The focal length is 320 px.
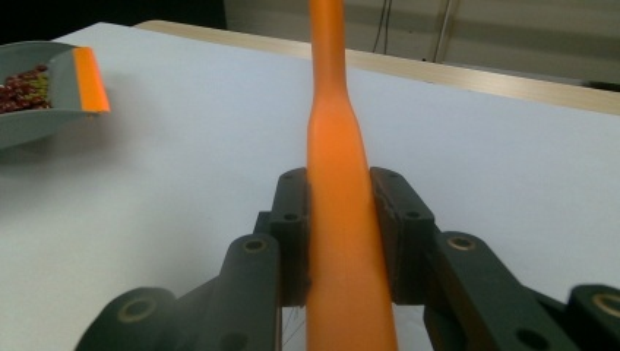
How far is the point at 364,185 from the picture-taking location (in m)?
0.11

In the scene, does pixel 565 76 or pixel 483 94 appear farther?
pixel 565 76

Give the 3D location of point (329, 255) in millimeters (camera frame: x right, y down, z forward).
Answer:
(5, 22, 85)

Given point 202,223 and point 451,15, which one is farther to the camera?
point 451,15

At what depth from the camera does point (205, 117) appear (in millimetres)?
309

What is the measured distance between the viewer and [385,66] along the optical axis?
0.42m

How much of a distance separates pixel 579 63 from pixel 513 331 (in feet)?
4.83

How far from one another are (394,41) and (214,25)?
0.74m

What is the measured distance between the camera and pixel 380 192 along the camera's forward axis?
0.311ft

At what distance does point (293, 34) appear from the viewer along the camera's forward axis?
152.4cm

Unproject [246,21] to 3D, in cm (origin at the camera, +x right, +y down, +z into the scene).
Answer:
(-31.5, -76.8, 158.4)

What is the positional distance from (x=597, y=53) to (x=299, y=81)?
126.4 centimetres

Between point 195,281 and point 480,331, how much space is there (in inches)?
6.44

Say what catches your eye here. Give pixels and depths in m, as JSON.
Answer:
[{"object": "orange brush handle", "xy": [339, 182], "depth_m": 0.106}]

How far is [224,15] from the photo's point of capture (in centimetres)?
126.3

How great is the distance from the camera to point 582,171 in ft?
0.77

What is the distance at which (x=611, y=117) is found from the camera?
28.4 cm

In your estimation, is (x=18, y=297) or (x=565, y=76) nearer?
(x=18, y=297)
